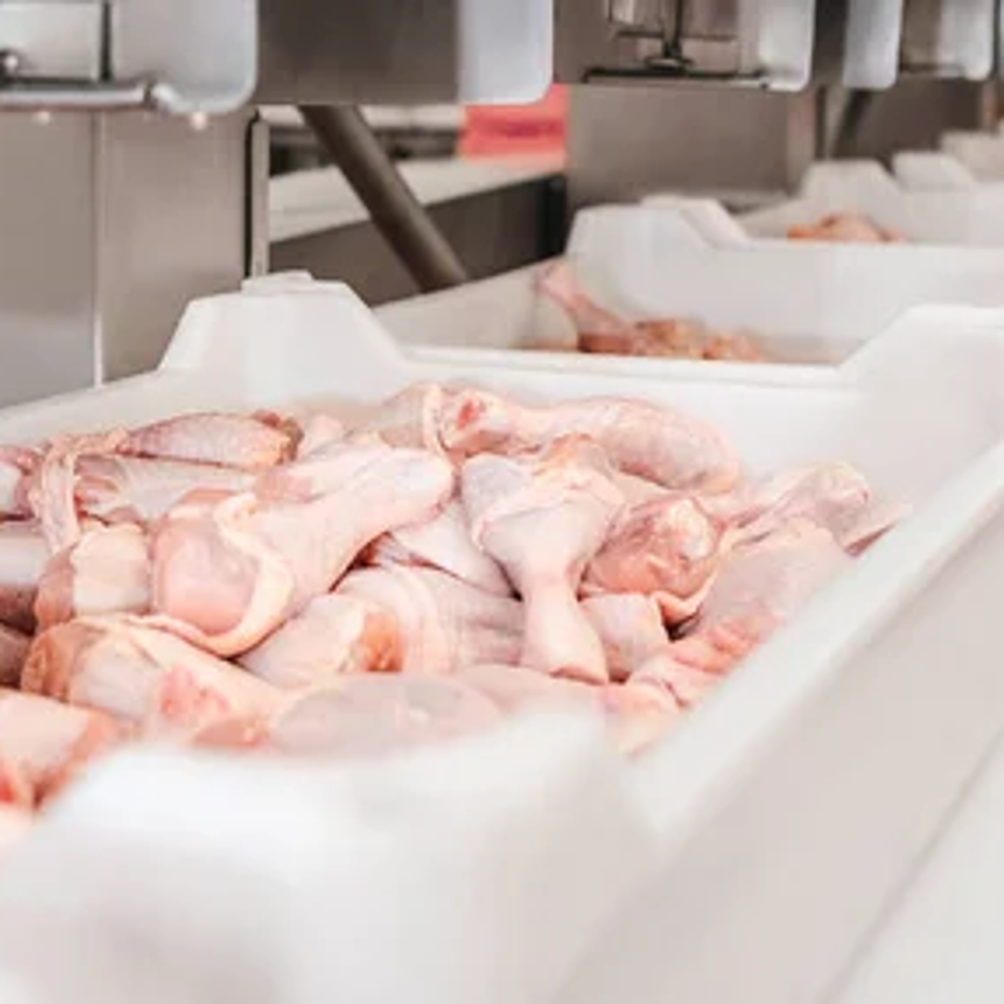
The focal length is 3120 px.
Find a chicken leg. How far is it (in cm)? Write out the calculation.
Position in the image: (547, 543)
Edges: (533, 456), (571, 676)
Size in pixels = √((571 − 533)² + (676 − 456)²) = 223 px
Physical size ≈ 9.7 cm
Distance from the camera = focal length × physical size ÷ size in pixels = 3120 × 9.7 ÷ 223 = 135.7 cm
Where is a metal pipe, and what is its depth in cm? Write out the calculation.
Position in the image: (386, 197)
Edges: (320, 106), (449, 288)
Size in pixels = √((449 − 320)² + (288 − 106)²) = 223 px
Physical size ≈ 14.8 cm
Distance from the camera = focal length × physical size ÷ size in pixels = 3120 × 14.8 ÷ 223 = 207.1 cm
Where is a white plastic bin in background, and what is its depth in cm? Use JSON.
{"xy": [802, 299], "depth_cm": 206.0}
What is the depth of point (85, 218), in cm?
162.6
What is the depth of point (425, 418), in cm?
151.0
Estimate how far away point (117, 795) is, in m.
1.006
